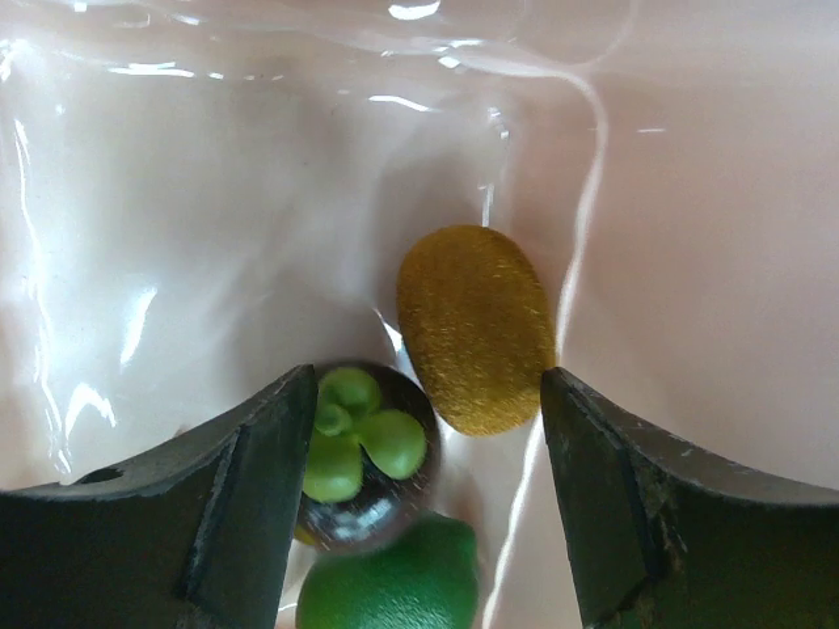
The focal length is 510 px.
Input: Relative to my fingertips, how far to the side is the green fruit at column 414, row 583 in cm?
Output: left 0.5 cm
Input: How far the fingers are from the dark purple round fruit at column 357, row 524 in cm?
Output: 4.9 cm
